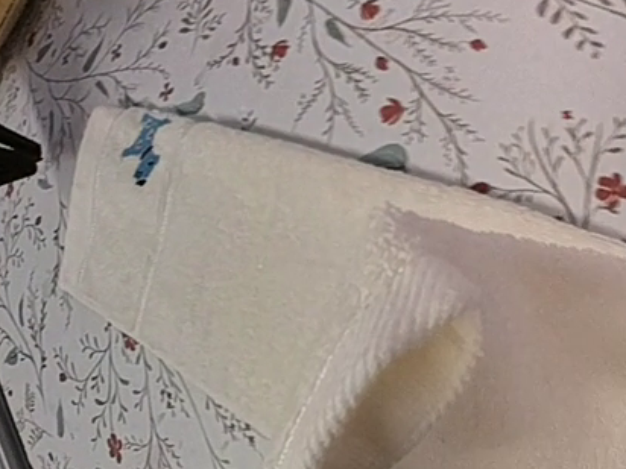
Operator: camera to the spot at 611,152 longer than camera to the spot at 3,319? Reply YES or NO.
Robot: NO
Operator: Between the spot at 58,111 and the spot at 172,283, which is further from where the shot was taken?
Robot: The spot at 58,111
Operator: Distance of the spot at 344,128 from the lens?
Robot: 0.229 m
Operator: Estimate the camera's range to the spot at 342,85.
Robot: 0.232 m
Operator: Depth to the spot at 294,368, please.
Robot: 0.224 m
